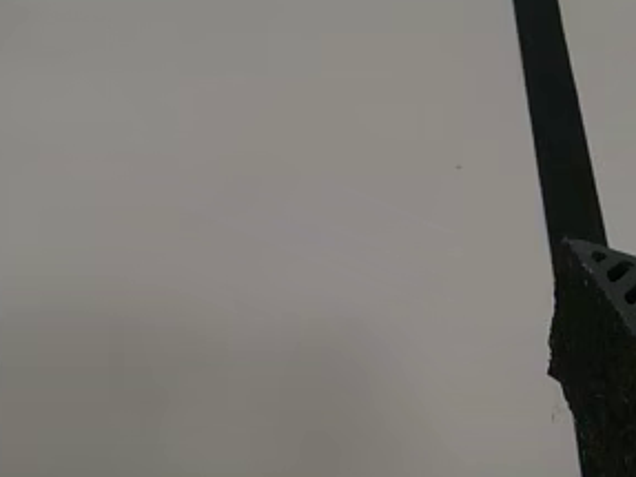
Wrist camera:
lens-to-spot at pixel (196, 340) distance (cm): 33.2
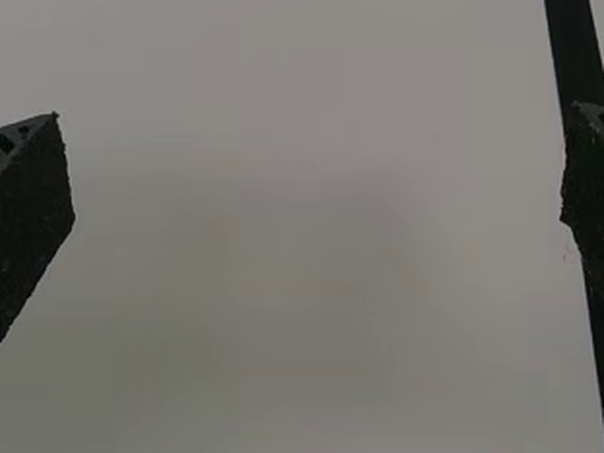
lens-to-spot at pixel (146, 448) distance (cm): 28.3
